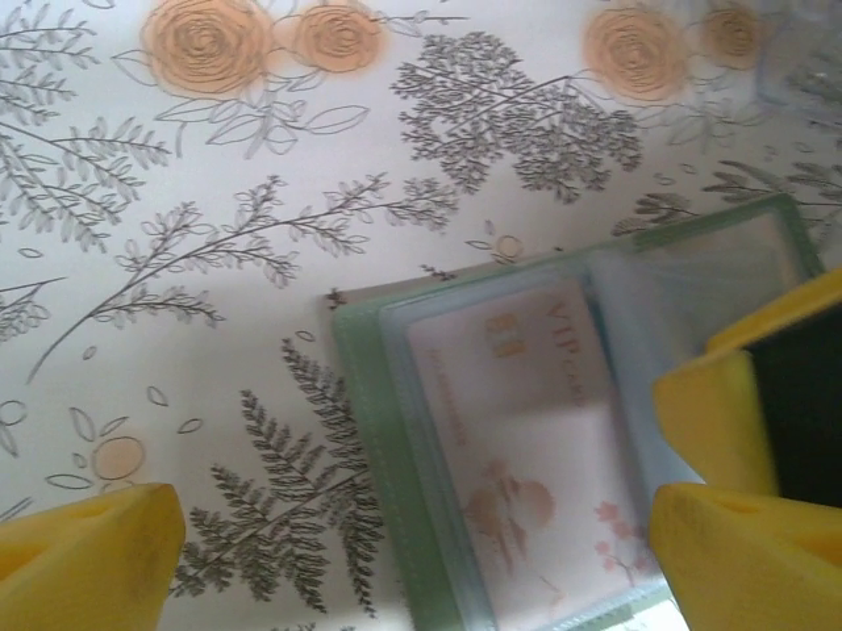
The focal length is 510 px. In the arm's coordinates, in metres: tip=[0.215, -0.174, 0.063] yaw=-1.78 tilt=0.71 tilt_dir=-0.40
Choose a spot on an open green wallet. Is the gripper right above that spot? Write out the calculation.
Open green wallet: pixel (355, 395)
Spot straight below the gripper: (409, 485)
Error right in the image ≈ -0.014 m
Error up in the image ≈ 0.024 m
Image right, in the arm's axes = (cos(yaw), sin(yaw)) = (cos(-1.78), sin(-1.78)) = (-0.208, -0.978)
Image up, in the arm's axes = (-sin(yaw), cos(yaw)) = (0.978, -0.208)
Move = error right × image right + error up × image up = -0.014 × (-0.208, -0.978) + 0.024 × (0.978, -0.208) = (0.026, 0.009) m
New position = tip + move = (0.215, -0.174) + (0.026, 0.009) = (0.241, -0.165) m
Distance to move = √(0.026² + 0.009²) = 0.028 m
Lined up (within 0.02 m)? 0.028 ≥ 0.02, so no
